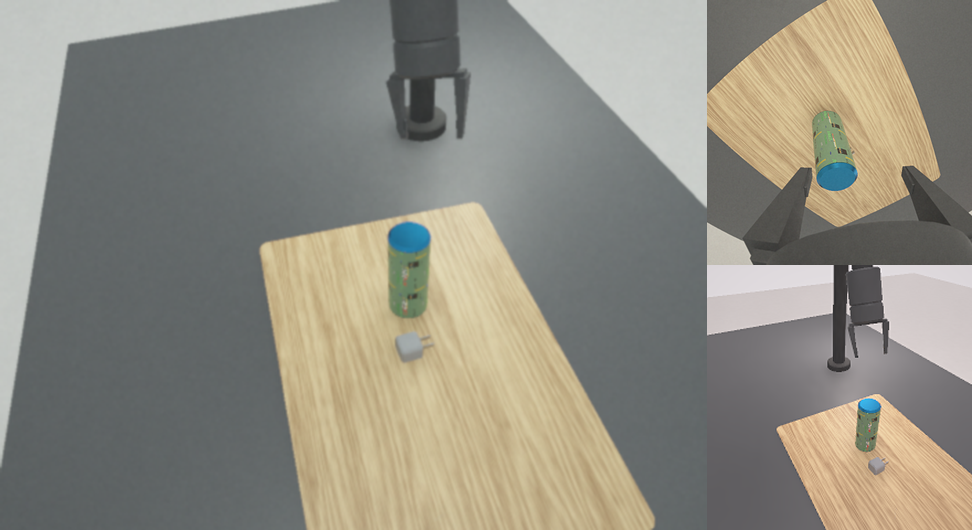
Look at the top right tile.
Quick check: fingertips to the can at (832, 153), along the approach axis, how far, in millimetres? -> About 109 millimetres.
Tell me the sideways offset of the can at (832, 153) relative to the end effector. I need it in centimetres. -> Left 2.2 centimetres.
